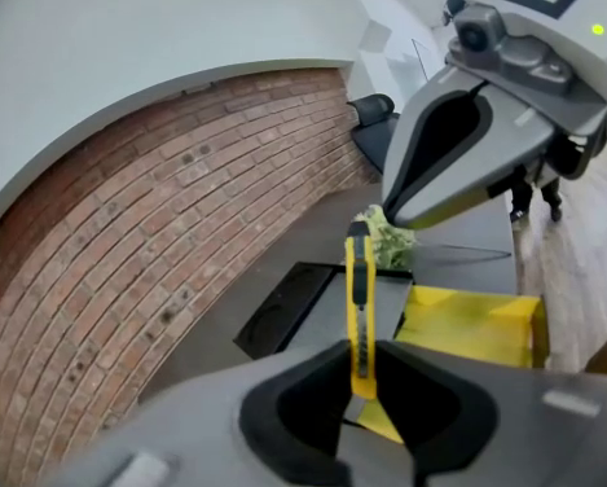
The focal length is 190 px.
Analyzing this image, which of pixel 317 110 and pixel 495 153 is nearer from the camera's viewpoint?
pixel 495 153

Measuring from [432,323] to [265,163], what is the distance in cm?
83.6

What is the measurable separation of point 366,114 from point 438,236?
2.924 ft

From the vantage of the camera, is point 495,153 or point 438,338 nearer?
point 495,153

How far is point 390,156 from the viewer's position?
0.120 metres

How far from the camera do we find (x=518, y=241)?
818 mm

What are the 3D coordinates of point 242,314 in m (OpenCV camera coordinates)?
(-0.177, 0.197, 0.548)

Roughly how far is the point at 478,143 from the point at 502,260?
31.0cm

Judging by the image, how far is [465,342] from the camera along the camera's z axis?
18.4 cm

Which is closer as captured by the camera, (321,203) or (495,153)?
(495,153)

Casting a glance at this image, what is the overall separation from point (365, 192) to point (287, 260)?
441 mm

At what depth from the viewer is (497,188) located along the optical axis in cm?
6.8

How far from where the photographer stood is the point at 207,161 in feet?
2.261

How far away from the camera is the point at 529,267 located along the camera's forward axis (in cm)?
66.3

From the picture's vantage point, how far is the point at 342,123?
1125mm

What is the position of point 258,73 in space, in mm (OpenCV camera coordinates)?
(-247, -770, 755)

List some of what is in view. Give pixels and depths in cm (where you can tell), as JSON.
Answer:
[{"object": "brick wall", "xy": [126, 266]}, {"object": "yellow utility knife", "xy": [360, 306], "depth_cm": 11.6}, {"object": "black flat tray", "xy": [287, 306], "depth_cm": 33.5}, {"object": "closed point", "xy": [394, 219], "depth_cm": 11.2}]

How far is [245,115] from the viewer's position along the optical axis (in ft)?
2.477
